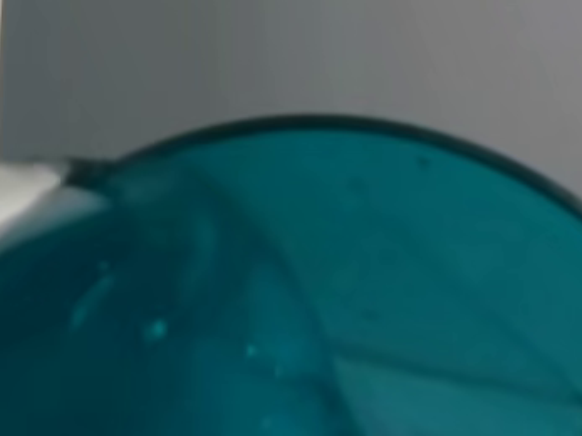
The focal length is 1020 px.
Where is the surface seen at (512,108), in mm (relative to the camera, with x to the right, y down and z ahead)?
(87, -43, 401)

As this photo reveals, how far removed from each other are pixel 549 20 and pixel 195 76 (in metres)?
0.150

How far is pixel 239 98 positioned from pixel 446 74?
3.56 inches

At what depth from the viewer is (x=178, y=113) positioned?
447 mm

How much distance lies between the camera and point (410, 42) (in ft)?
1.343

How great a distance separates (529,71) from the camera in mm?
396

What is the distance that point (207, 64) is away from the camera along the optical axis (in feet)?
1.441

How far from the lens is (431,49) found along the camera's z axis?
1.335 feet

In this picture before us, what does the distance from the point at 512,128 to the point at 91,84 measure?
0.188 meters

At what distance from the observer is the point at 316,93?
426mm

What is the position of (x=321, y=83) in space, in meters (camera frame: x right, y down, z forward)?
(0.013, -0.056, 0.425)

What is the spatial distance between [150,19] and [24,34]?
0.213ft

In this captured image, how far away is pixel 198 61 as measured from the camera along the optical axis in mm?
440

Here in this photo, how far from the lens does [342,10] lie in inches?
16.38
